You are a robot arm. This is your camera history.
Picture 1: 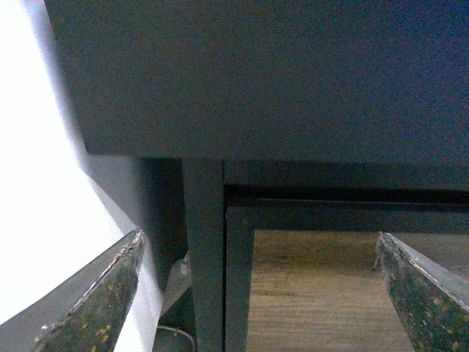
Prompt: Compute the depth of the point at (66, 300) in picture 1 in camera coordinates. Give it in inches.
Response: 2.6

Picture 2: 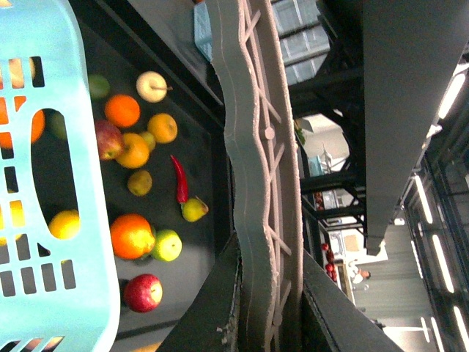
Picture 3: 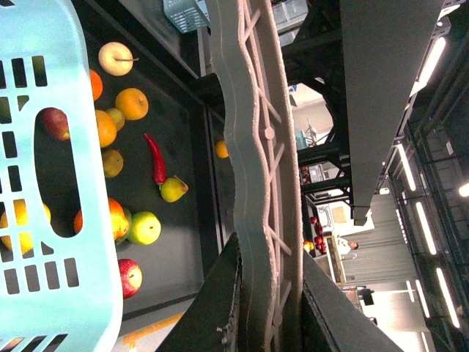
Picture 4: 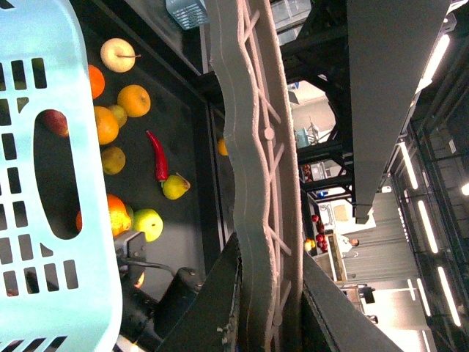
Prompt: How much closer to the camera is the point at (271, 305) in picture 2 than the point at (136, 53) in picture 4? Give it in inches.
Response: 28.9

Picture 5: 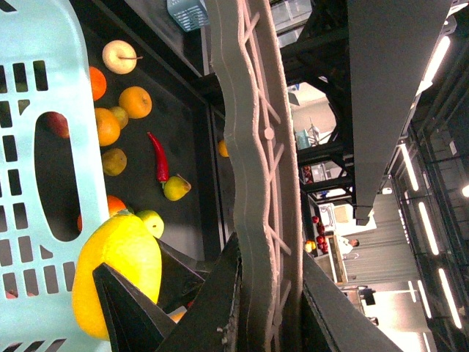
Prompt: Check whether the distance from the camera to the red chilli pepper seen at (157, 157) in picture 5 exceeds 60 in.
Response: No

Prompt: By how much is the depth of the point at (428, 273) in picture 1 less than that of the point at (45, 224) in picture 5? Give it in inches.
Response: 6.7

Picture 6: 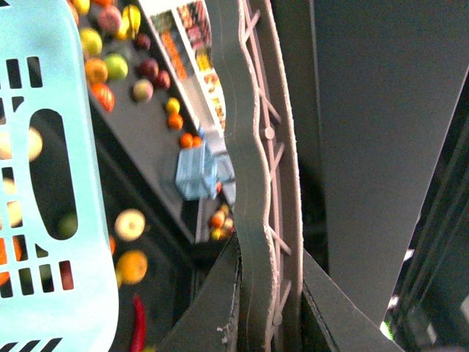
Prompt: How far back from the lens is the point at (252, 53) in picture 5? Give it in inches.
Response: 2.9

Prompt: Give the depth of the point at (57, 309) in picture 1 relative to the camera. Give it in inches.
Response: 2.5

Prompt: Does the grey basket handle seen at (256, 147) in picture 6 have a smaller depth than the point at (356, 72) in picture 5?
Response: Yes

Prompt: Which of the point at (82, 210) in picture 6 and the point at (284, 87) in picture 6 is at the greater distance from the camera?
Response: point at (82, 210) in picture 6

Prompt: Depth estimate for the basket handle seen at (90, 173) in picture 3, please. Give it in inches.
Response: 9.4

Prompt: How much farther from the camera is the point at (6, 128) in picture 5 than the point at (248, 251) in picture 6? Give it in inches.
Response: 6.5

